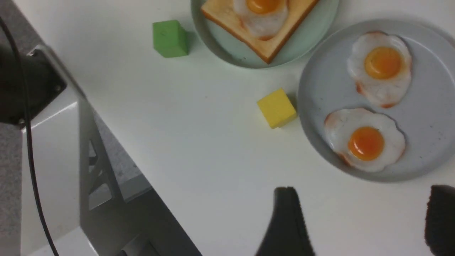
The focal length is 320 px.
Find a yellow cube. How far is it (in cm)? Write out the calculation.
Position in the image: (277, 108)
Opposite edges: (269, 94), (286, 124)
Apparent span = √((286 - 269)² + (124 - 94)²) = 34 px
Physical span ≈ 4.1 cm
Depth = focal length × physical span / apparent span = 320 × 4.1 / 34 = 38.6 cm
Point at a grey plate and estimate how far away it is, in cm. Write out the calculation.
Position in the image: (422, 115)
Opposite edges: (376, 20), (376, 181)
Apparent span = 181 - 20 = 161 px
Physical span ≈ 18.9 cm
Depth = focal length × physical span / apparent span = 320 × 18.9 / 161 = 37.6 cm
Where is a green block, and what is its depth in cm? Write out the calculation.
Position in the image: (169, 33)
Opposite edges: (167, 21), (172, 57)
Apparent span = √((172 - 167)² + (57 - 21)²) = 36 px
Physical span ≈ 4.8 cm
Depth = focal length × physical span / apparent span = 320 × 4.8 / 36 = 42.7 cm
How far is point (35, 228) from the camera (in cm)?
50.7
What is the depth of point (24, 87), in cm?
41.7
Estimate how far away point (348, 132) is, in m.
0.382
